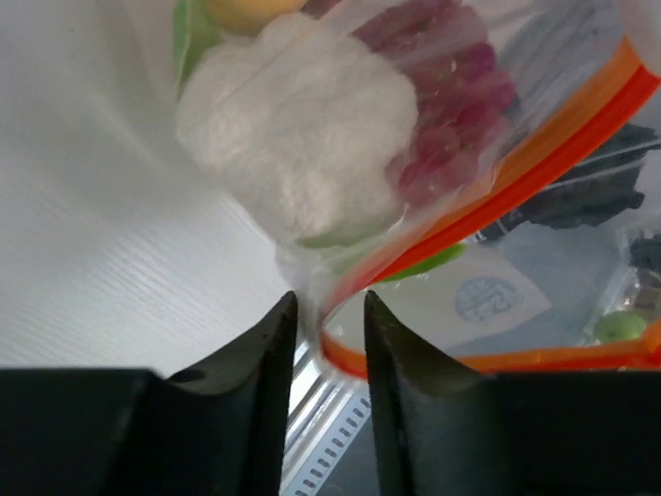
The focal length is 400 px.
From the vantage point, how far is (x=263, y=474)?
0.073 meters

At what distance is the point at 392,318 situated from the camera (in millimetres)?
115

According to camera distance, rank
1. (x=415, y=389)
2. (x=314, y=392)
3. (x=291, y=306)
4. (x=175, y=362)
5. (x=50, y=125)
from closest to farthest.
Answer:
1. (x=415, y=389)
2. (x=291, y=306)
3. (x=50, y=125)
4. (x=175, y=362)
5. (x=314, y=392)

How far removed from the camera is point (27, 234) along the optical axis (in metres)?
0.210

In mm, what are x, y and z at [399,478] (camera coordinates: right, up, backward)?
(13, -43, -73)

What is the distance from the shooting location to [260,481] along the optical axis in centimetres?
7.3

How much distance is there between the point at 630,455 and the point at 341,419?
38.2 centimetres

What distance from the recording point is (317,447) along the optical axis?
1.209 feet

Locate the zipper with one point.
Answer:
(537,145)

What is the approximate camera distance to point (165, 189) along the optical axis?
0.811ft

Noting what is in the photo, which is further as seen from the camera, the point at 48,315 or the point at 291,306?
the point at 48,315

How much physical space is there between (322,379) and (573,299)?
1.650 feet

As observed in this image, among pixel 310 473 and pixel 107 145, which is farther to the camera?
pixel 310 473

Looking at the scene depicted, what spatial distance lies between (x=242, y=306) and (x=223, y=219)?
2.62 inches

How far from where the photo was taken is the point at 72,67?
20.8cm

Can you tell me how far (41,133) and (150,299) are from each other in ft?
0.358

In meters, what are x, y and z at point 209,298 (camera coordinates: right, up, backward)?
(-0.085, -0.037, -0.279)

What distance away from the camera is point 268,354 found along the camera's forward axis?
0.088m
